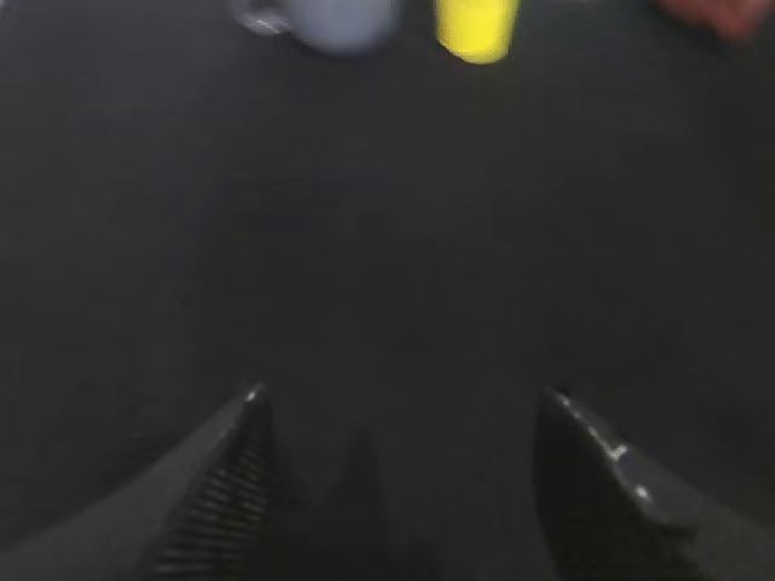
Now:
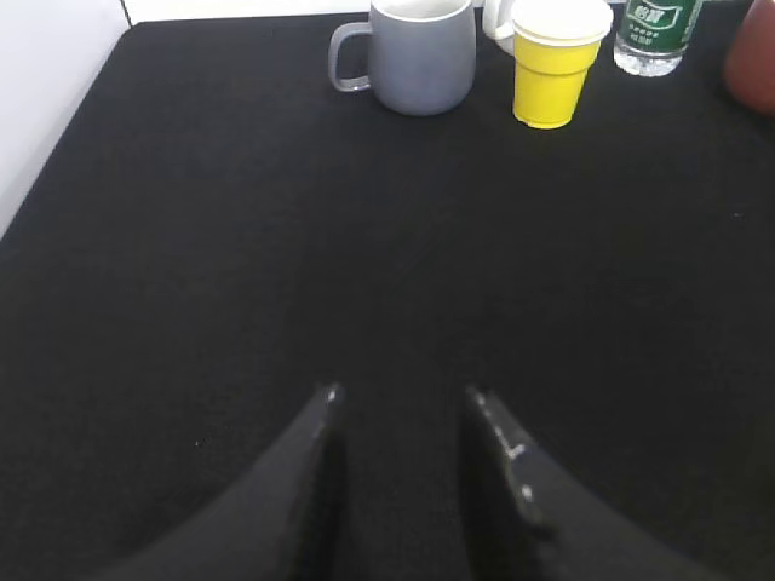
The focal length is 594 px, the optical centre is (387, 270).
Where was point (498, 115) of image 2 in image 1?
[424, 43]
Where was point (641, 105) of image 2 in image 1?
[576, 27]
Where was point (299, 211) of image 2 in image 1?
[216, 171]
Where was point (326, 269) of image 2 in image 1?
[251, 235]
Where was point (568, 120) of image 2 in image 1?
[505, 52]
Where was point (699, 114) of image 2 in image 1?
[636, 33]
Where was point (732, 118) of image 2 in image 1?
[669, 35]
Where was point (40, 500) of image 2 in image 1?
out of view
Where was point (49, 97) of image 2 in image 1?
out of view
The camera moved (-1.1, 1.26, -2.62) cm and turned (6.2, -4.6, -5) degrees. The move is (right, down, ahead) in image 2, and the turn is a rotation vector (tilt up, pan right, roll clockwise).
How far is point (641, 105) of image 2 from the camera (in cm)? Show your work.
Same point in image 1: (576, 27)
Lens distortion: small
Without the rotation = (576, 27) rotated by (-6.2, 4.6, 5) degrees = (640, 112)
Parallax in y = 112 − 105 = 7 px, too small to triangulate
Depth by eye ≈ 47.2 cm
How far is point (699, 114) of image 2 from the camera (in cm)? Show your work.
Same point in image 1: (636, 33)
Lens distortion: small
Without the rotation = (636, 33) rotated by (-6.2, 4.6, 5) degrees = (701, 121)
Parallax in y = 121 − 114 = 7 px, too small to triangulate
Depth by eye ≈ 46.2 cm
